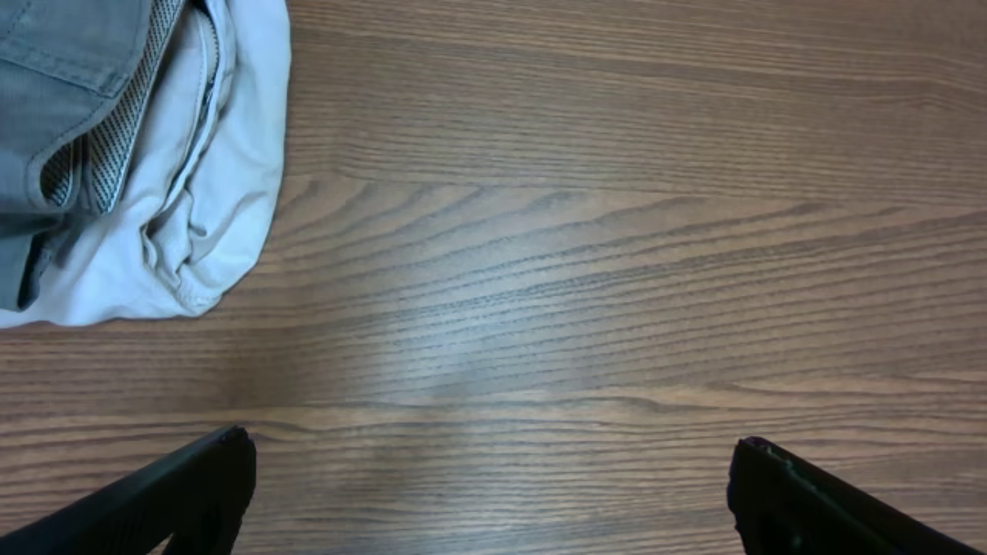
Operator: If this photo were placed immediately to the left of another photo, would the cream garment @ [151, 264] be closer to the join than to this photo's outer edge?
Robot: No
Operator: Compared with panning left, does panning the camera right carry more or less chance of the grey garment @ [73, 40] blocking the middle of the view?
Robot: Less
